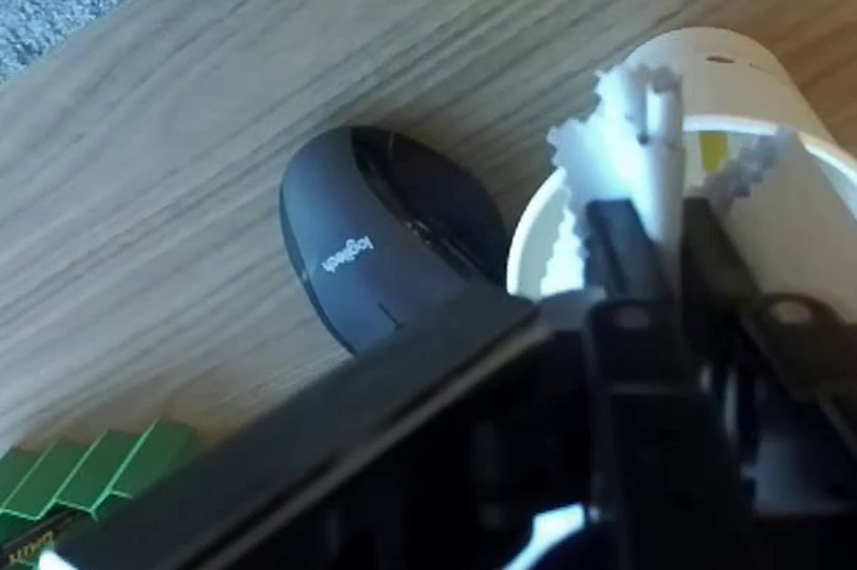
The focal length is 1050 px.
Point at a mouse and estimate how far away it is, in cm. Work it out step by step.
Position in the image: (390, 218)
Opposite edges: (293, 266), (474, 178)
Size in the image = sqrt((474 - 293)^2 + (266 - 178)^2) = 201 px
True size ≈ 6.7 cm
Distance = focal length * true size / size in the image = 1050 * 6.7 / 201 = 35.0 cm
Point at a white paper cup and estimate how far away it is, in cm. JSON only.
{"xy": [695, 53], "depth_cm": 28.4}
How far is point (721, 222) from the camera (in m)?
0.158
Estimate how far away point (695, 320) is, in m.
0.140
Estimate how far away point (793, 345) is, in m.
0.121
